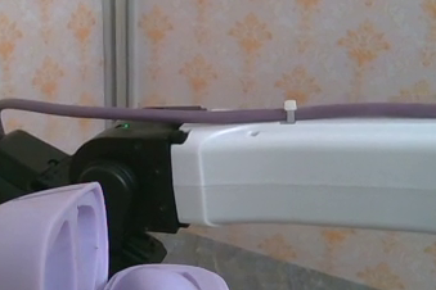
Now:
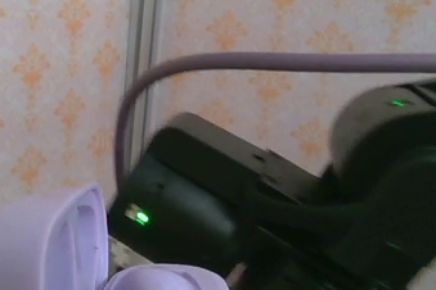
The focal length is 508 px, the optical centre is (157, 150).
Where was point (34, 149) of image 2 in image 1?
[14, 121]
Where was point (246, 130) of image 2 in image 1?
[230, 84]
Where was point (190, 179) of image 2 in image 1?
moved
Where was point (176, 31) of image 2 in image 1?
out of view
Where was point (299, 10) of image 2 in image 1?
out of view
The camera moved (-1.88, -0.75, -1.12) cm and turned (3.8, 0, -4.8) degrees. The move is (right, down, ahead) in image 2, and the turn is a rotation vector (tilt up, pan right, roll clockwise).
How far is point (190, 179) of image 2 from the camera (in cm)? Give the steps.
In image 1: it moved, so can't triangulate
Depth ≈ 22.3 cm
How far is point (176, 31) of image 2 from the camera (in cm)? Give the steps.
In image 1: out of view, so can't triangulate
Depth ≈ 73.4 cm
